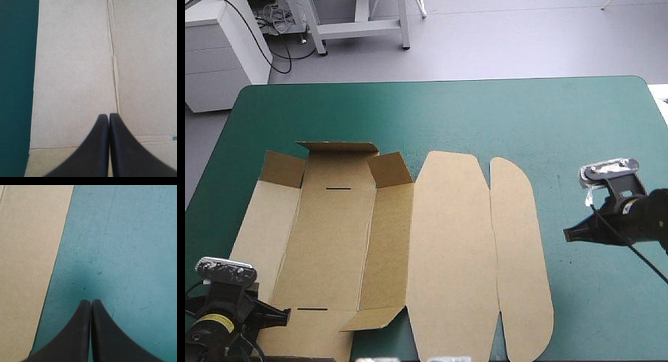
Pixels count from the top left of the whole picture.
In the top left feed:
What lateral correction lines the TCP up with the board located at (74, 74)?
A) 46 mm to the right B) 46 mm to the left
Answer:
B)
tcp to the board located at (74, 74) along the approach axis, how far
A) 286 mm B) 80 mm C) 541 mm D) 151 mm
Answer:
D)
